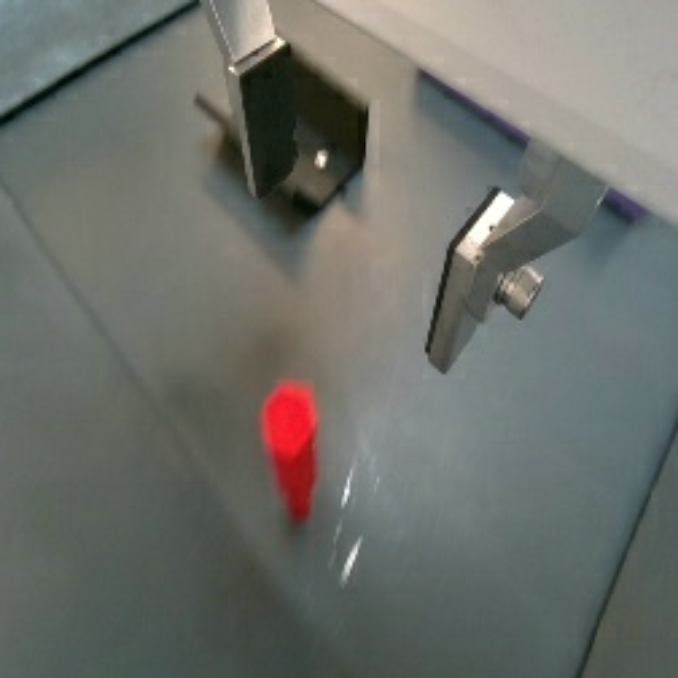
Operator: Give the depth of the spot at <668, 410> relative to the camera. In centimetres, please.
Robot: 28.9 cm.
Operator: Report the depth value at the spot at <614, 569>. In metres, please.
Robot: 0.248 m.
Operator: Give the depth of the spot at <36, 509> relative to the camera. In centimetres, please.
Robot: 18.2 cm.
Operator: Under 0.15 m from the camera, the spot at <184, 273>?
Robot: No.
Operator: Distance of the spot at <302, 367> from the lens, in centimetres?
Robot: 29.2 cm.
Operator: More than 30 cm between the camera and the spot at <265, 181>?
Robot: No.
